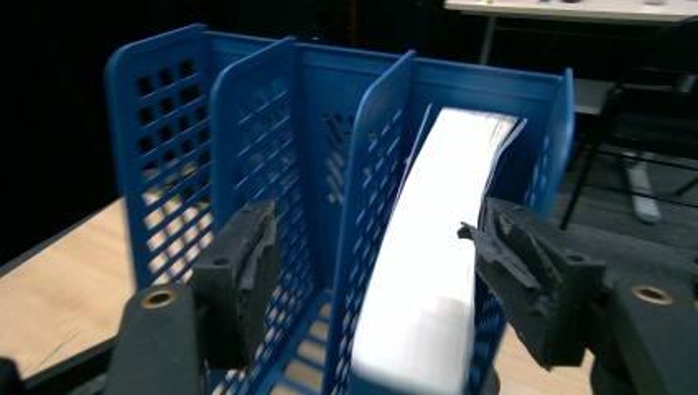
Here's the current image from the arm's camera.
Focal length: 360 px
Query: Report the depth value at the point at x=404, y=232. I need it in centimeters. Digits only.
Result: 15.0
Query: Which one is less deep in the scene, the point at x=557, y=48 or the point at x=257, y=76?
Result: point at x=257, y=76
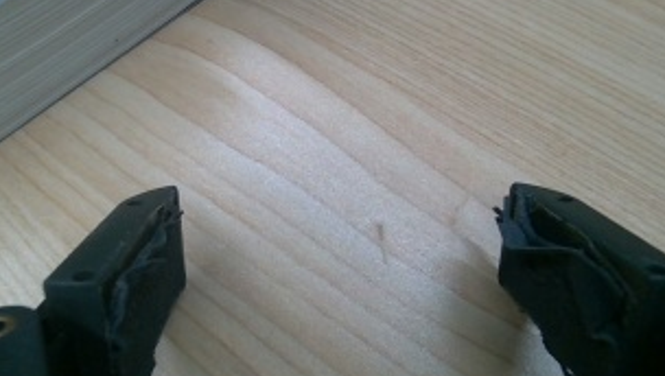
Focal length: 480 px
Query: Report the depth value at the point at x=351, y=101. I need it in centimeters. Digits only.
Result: 13.5
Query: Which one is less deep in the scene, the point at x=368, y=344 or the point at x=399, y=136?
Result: point at x=368, y=344
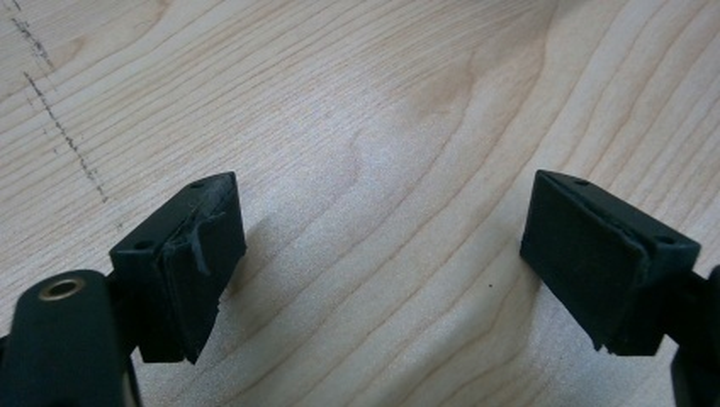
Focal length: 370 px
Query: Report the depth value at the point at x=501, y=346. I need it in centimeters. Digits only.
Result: 9.9
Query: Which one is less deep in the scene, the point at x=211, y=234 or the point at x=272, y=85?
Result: point at x=211, y=234
